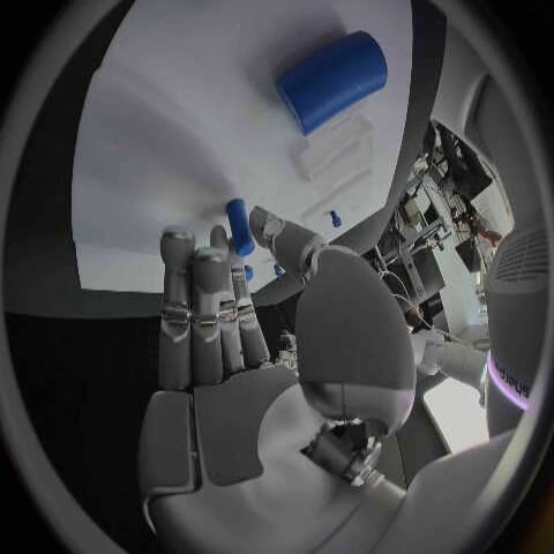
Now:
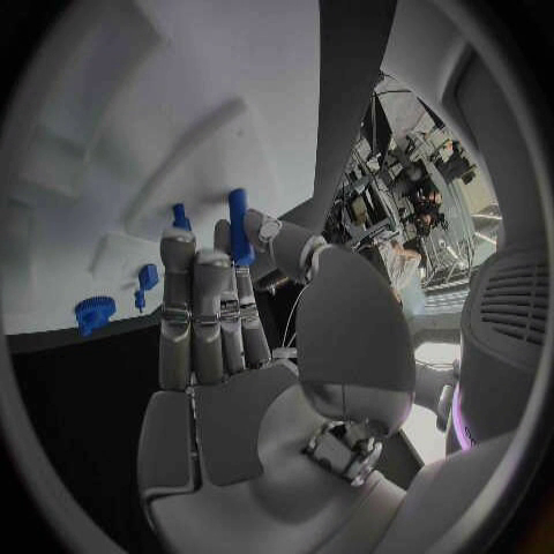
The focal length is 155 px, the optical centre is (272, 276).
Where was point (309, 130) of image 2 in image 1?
[390, 173]
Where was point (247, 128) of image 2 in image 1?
[368, 177]
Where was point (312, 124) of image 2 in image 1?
[391, 170]
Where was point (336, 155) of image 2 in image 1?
[400, 180]
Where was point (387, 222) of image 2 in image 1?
[439, 222]
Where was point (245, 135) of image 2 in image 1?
[366, 179]
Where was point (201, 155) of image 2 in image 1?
[350, 188]
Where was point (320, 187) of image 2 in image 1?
[389, 200]
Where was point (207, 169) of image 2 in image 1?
[349, 194]
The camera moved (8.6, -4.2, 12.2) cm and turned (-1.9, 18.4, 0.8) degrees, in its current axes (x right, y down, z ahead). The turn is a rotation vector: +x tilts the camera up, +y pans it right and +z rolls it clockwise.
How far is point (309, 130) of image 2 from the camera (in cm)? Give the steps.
Same point in image 1: (390, 173)
Lens distortion: too large to triangulate
Estimated depth: about 10.4 cm
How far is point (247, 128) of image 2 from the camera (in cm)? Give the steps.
Same point in image 1: (368, 177)
Lens distortion: too large to triangulate
Estimated depth: about 8.1 cm
